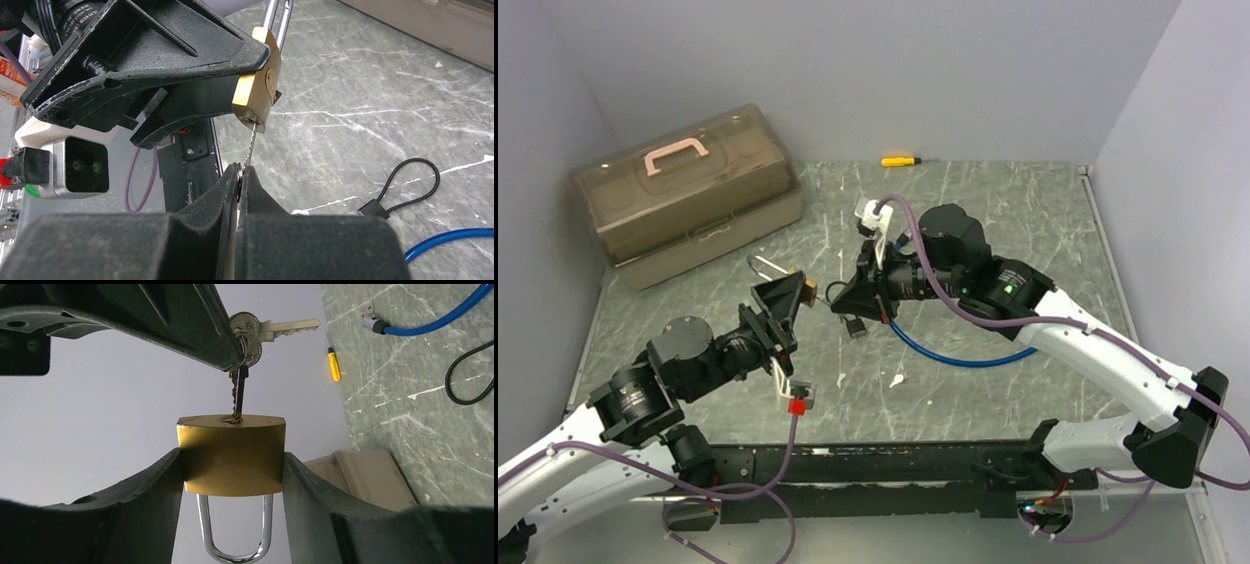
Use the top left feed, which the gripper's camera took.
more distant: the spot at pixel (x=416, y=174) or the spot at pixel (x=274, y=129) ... spot at pixel (x=274, y=129)
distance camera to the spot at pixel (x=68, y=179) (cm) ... 17.0
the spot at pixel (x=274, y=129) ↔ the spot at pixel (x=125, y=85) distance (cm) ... 37.4
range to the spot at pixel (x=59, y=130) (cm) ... 17.1
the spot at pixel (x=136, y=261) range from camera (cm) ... 3.0
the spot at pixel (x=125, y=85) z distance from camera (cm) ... 13.4
